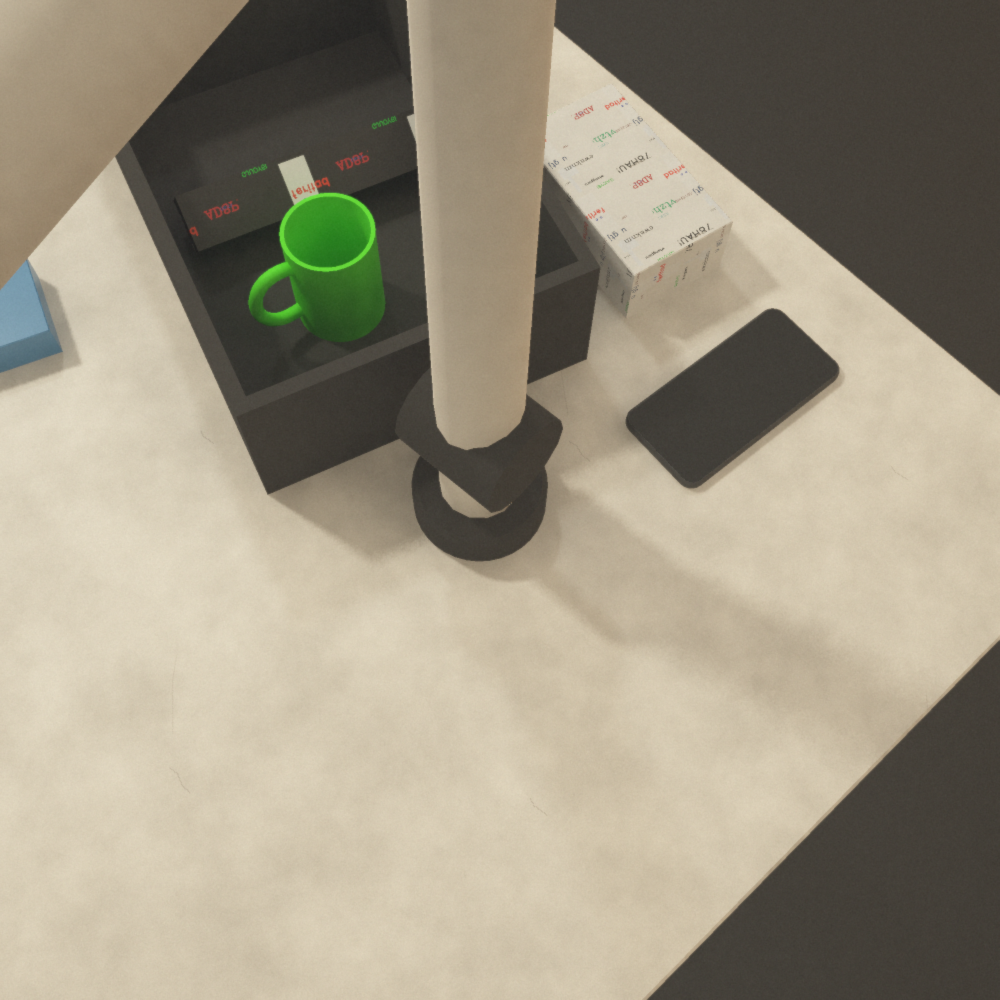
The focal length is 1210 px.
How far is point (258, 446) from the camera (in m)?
0.803
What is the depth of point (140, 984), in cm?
73.5
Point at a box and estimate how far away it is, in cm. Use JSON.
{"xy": [298, 180], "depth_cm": 92.5}
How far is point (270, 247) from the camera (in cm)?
95.2
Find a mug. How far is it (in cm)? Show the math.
Position in the image: (331, 291)
Edge pixels: (310, 331), (343, 195)
Apparent size = √((343 − 310)² + (331 − 195)²) = 140 px
Physical size ≈ 10.6 cm
Depth = focal length × physical size / apparent size = 1210 × 10.6 / 140 = 91.6 cm
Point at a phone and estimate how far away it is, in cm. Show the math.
Position in the image: (731, 397)
Edge pixels: (702, 356), (763, 435)
Apparent size = √((763 − 702)² + (435 − 356)²) = 100 px
Physical size ≈ 7.7 cm
Depth = focal length × physical size / apparent size = 1210 × 7.7 / 100 = 93.2 cm
